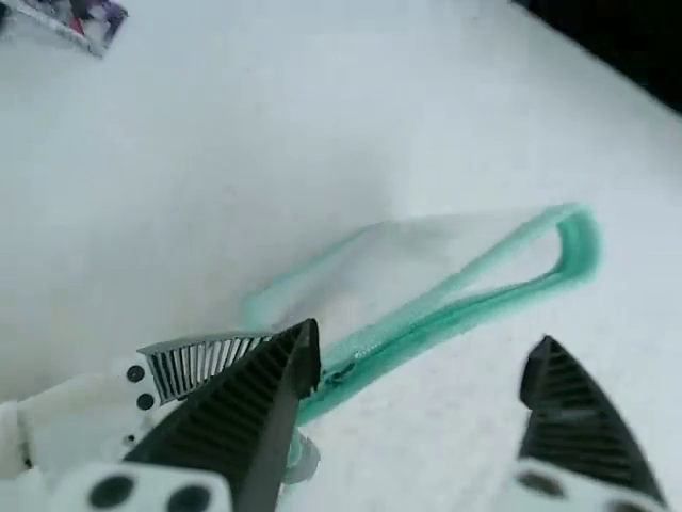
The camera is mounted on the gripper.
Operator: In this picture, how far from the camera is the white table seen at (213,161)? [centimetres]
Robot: The white table seen at (213,161) lies at roughly 37.6 centimetres from the camera.
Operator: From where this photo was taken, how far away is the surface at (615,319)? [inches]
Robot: In camera coordinates, the surface at (615,319) has a depth of 13.7 inches.
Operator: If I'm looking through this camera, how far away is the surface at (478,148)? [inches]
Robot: Seen from the camera, the surface at (478,148) lies at a depth of 15.0 inches.
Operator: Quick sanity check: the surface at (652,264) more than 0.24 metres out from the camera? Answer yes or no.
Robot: Yes
